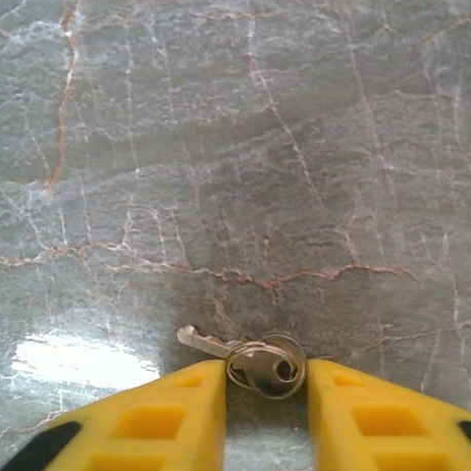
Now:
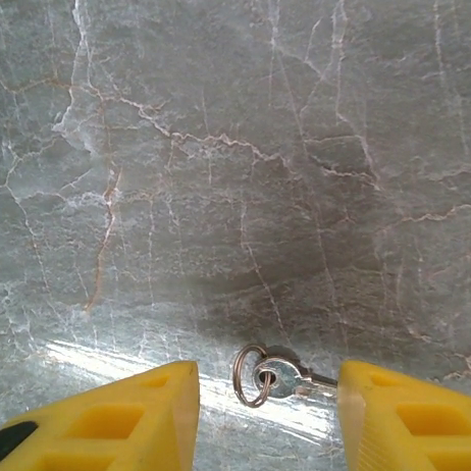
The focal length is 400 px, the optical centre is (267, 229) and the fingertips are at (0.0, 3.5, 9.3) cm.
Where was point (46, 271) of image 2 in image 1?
out of view
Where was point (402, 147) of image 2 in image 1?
out of view
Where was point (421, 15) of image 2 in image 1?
out of view
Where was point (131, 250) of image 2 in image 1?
[102, 97]
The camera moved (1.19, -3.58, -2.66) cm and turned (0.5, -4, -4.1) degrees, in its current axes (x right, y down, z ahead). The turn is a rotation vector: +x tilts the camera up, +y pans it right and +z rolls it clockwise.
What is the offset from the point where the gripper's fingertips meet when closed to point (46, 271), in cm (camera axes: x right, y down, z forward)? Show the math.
Same point in image 1: out of view, so can't triangulate
Depth ≈ 11.8 cm
Right of the camera = (x - centre x) · depth / focal length = (46 - 267) · 11.8 / 400 = -6.5 cm
Down from the camera = (y - centre y) · depth / focal length = (271 - 229) · 11.8 / 400 = 1.2 cm
From the fingertips = (right, down, depth) - fingertips = (-6.5, 1.2, 11.8) - (0.0, 3.5, 9.3) = (-6.5, -2.3, 2.5) cm
If I closed now, would that point be between the fingertips? no
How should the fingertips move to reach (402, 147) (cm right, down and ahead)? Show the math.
Same point in image 1: out of view, so can't triangulate
Depth ≈ 10.2 cm
Right of the camera = (x - centre x) · depth / focal length = (402 - 267) · 10.2 / 400 = 3.4 cm
Down from the camera = (y - centre y) · depth / focal length = (147 - 229) · 10.2 / 400 = -2.1 cm
From the fingertips = (right, down, depth) - fingertips = (3.4, -2.1, 10.2) - (0.0, 3.5, 9.3) = (3.4, -5.6, 0.9) cm
If I closed now, would that point be between the fingertips? no
